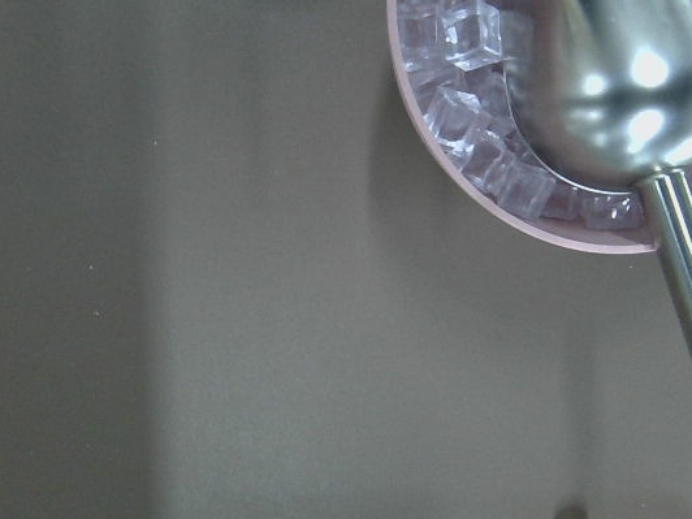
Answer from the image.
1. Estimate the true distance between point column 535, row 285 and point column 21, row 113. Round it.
~29 centimetres
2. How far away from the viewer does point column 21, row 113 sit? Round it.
~31 centimetres
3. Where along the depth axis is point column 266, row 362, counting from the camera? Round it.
~34 centimetres
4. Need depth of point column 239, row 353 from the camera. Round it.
~33 centimetres
